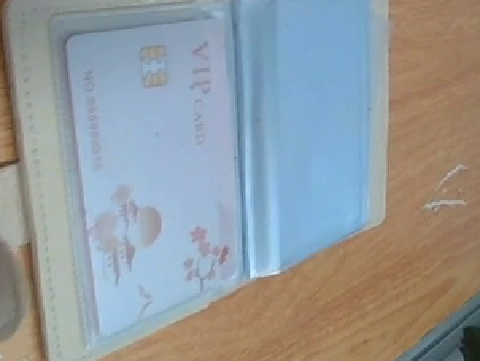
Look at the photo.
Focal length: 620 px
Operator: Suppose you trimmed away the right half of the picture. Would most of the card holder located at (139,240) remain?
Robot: yes
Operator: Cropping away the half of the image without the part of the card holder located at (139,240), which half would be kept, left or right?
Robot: left
